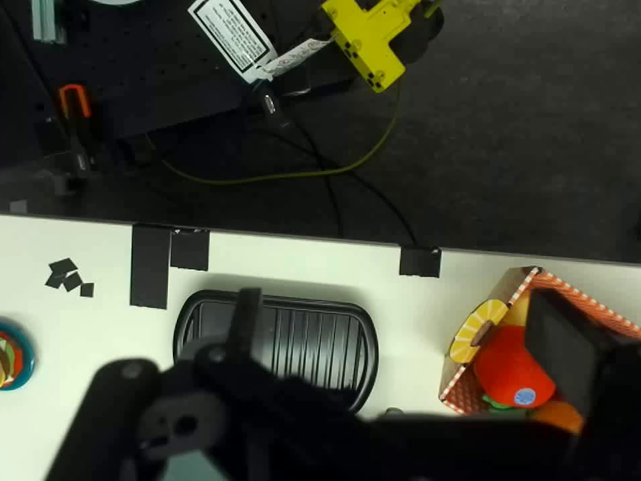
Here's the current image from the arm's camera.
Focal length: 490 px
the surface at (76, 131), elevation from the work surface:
0.024m
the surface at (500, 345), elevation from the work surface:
0.056m
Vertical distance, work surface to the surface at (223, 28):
0.054m
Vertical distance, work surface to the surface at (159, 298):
0.000m
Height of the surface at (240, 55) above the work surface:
0.047m
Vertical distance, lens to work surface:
0.589m
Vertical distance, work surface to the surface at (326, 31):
0.062m
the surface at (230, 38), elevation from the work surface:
0.051m
